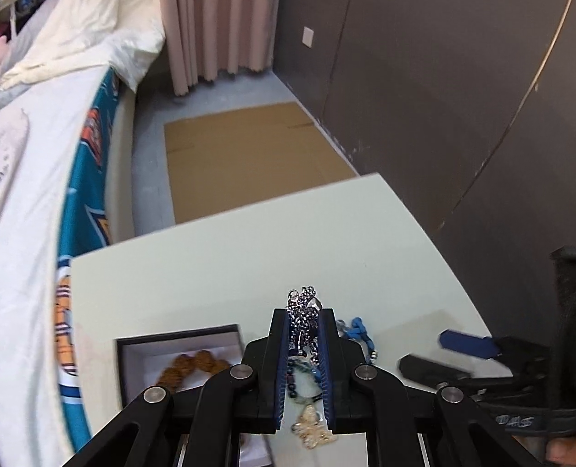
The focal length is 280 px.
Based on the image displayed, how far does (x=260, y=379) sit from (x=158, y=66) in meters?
1.705

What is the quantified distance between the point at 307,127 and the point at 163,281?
1127 millimetres

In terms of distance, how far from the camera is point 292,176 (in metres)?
1.036

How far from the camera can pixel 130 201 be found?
73.6cm

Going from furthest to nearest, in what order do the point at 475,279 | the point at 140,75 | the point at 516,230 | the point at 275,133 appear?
the point at 275,133 → the point at 140,75 → the point at 475,279 → the point at 516,230

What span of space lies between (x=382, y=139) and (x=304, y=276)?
759 millimetres

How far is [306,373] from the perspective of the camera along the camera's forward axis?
0.779ft

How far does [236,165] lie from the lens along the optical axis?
1.050m

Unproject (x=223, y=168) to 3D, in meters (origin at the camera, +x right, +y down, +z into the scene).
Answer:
(-0.245, -0.246, 1.036)

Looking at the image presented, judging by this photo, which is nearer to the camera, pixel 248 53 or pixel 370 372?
pixel 370 372

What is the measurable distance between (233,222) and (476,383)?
0.291 metres

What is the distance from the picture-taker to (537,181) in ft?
1.359

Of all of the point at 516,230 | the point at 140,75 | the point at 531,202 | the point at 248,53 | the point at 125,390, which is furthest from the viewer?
the point at 248,53

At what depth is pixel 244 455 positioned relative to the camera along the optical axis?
182 millimetres

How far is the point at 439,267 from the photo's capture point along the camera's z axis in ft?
1.027

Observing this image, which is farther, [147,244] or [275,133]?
[275,133]

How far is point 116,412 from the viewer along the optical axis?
0.189 metres

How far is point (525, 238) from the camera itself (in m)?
0.474

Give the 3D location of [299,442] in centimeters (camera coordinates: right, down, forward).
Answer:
(0.8, 18.3, 19.7)

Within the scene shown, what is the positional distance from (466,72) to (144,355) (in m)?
0.803

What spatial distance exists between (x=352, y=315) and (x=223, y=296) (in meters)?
0.133

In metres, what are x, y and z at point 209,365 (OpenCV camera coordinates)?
(-0.068, 0.112, 0.215)

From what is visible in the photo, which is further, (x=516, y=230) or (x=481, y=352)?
(x=516, y=230)
